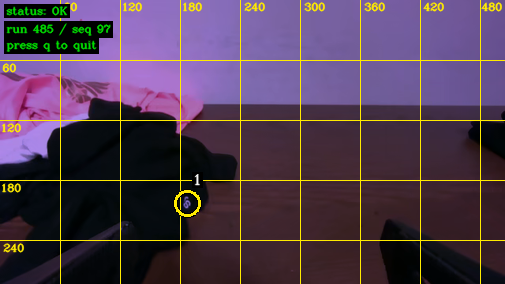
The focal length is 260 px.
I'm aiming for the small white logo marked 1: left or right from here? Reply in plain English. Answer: Left, judging by the image.
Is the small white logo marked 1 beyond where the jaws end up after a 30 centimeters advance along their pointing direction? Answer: No.
